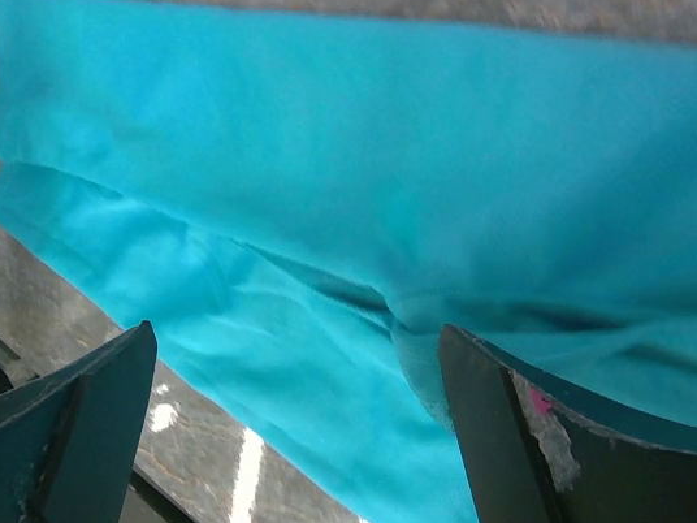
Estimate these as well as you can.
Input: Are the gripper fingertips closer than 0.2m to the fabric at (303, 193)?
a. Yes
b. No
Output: a. Yes
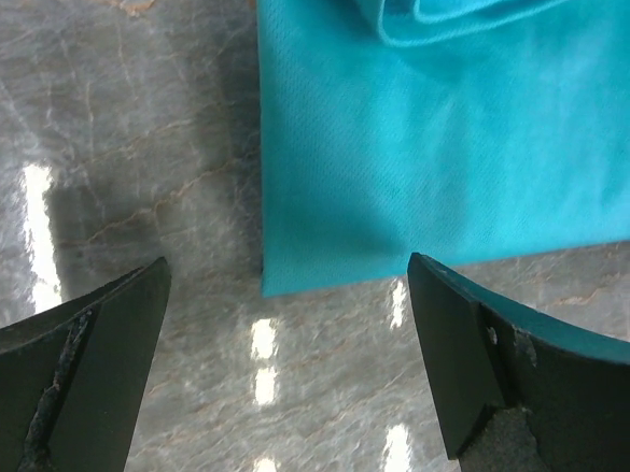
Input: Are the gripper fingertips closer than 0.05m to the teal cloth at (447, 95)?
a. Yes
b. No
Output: b. No
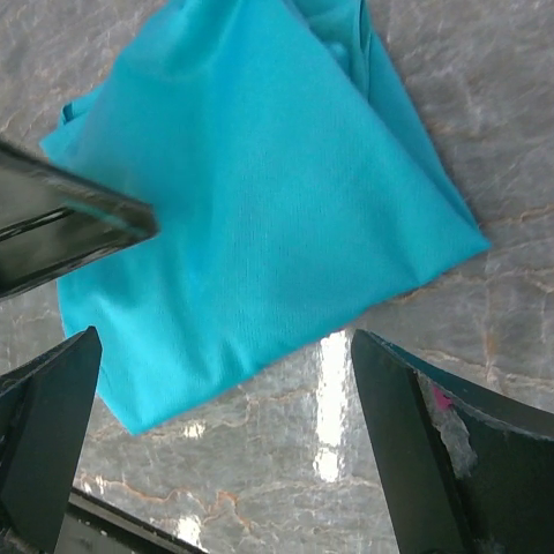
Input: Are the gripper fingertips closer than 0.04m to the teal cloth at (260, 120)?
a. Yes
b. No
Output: b. No
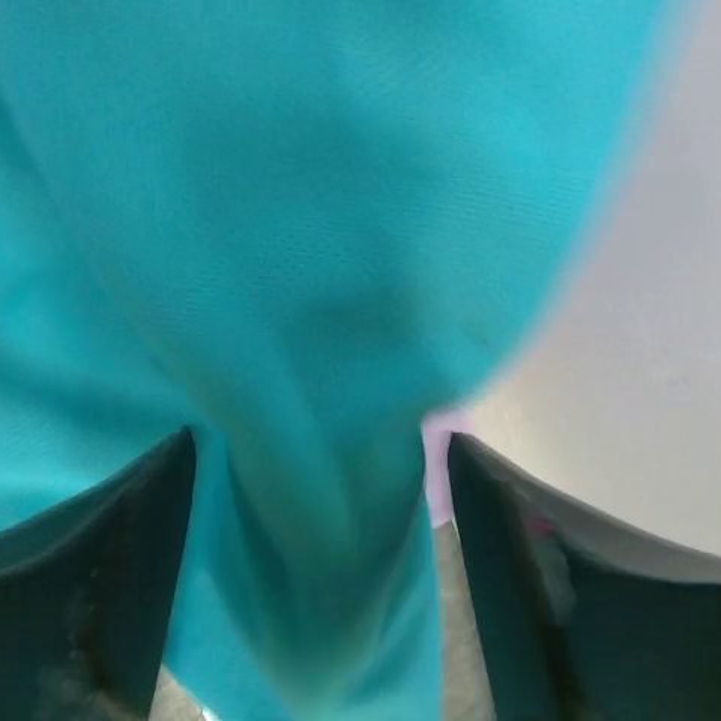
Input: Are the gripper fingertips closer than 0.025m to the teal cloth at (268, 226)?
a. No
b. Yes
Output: a. No
